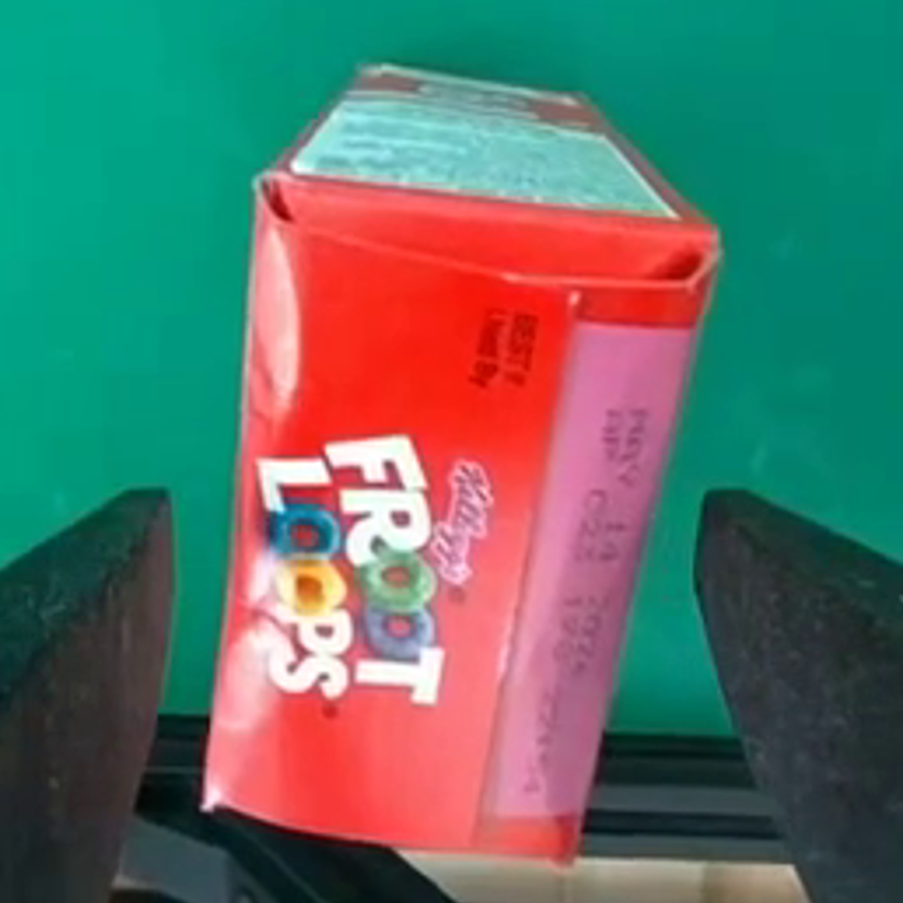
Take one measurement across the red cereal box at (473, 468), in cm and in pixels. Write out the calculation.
True span ≈ 3.9 cm
Endpoints: (242, 432), (654, 497)
Span in the image = sqrt((654 - 242)^2 + (497 - 432)^2) = 417 px
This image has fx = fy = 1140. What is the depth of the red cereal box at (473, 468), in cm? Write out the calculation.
Depth = focal length * true span / span in the image = 1140 * 3.9 / 417 = 10.7 cm
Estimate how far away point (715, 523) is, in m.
0.102
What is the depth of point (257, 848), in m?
0.220
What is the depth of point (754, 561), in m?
0.092
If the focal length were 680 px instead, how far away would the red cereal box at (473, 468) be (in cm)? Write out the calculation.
Depth = focal length * true span / span in the image = 680 * 3.9 / 417 = 6.4 cm
